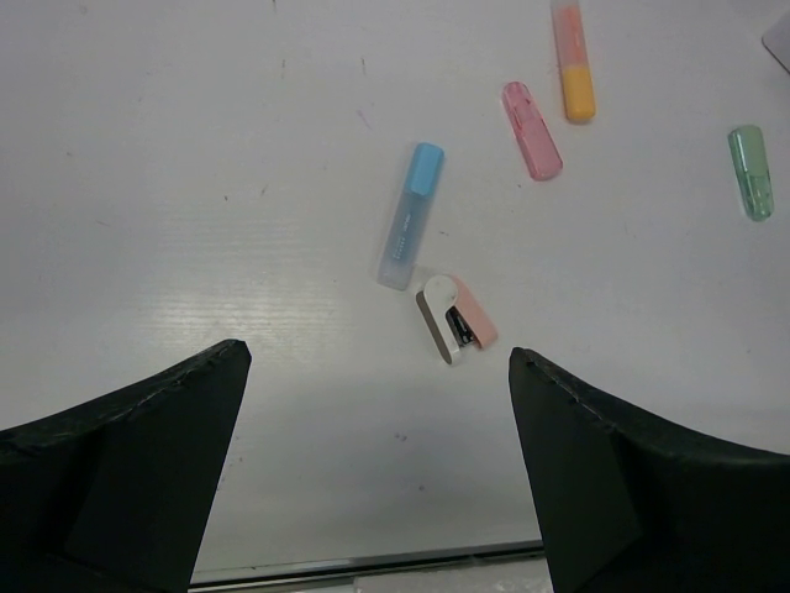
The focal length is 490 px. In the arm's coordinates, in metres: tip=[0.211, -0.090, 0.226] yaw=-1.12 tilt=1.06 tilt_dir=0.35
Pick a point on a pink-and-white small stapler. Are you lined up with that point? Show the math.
Pink-and-white small stapler: at (457, 320)
Going straight down, the gripper lands at: (336, 370)
Error right in the picture: about 0.085 m
Error up in the picture: about 0.037 m
Picture right, in the arm's axes = (cos(yaw), sin(yaw)) = (cos(-1.12), sin(-1.12)) = (0.436, -0.900)
Picture up, in the arm's axes = (-sin(yaw), cos(yaw)) = (0.900, 0.436)
Move = error right * picture right + error up * picture up = 0.085 * (0.436, -0.900) + 0.037 * (0.900, 0.436) = (0.070, -0.060) m
Goal = tip + move = (0.211, -0.090) + (0.070, -0.060) = (0.281, -0.150) m
Distance to move = sqrt(0.070^2 + (-0.060)^2) = 0.092 m
Lined up (within 0.02 m)? 0.092 >= 0.02, so no
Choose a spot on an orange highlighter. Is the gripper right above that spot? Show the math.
Orange highlighter: at (572, 80)
Going straight down, the gripper lands at: (336, 370)
Error right in the picture: about 0.186 m
Error up in the picture: about 0.241 m
Picture right, in the arm's axes = (cos(yaw), sin(yaw)) = (cos(-1.12), sin(-1.12)) = (0.436, -0.900)
Picture up, in the arm's axes = (-sin(yaw), cos(yaw)) = (0.900, 0.436)
Move = error right * picture right + error up * picture up = 0.186 * (0.436, -0.900) + 0.241 * (0.900, 0.436) = (0.298, -0.062) m
Goal = tip + move = (0.211, -0.090) + (0.298, -0.062) = (0.509, -0.152) m
Distance to move = sqrt(0.298^2 + (-0.062)^2) = 0.304 m
Lined up (within 0.02 m)? 0.304 >= 0.02, so no
